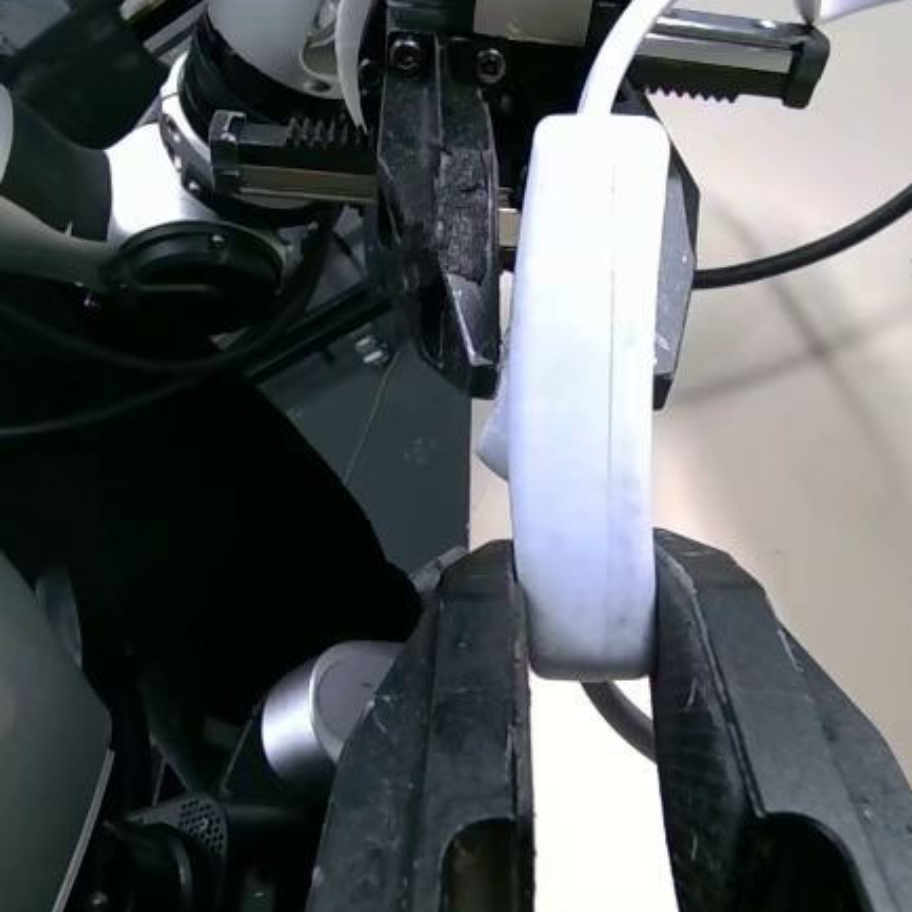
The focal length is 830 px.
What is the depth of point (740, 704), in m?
0.066
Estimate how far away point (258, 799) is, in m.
0.398
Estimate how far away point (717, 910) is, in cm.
6.5
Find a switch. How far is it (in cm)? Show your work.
Pixel: (582, 382)
Edges: (573, 678), (595, 116)
Apparent size = √((595 − 573)² + (678 − 116)²) = 562 px
Actual size ≈ 6.2 cm
Distance = focal length × actual size ÷ apparent size = 830 × 6.2 ÷ 562 = 9.2 cm
